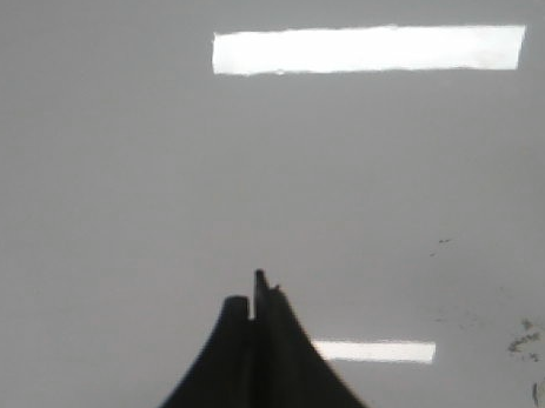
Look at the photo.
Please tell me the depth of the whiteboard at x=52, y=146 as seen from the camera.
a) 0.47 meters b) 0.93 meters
a)
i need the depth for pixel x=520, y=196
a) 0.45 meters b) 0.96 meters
a)
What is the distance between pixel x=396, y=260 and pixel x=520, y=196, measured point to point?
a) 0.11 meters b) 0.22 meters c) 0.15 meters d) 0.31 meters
a)
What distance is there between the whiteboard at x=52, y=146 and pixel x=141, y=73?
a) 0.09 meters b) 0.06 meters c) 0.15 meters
a)
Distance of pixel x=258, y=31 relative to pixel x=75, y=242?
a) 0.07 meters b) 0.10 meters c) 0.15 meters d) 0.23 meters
d)
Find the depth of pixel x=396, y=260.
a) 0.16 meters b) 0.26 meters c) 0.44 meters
c)
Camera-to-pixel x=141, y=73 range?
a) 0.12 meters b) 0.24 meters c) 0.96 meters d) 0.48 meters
d)
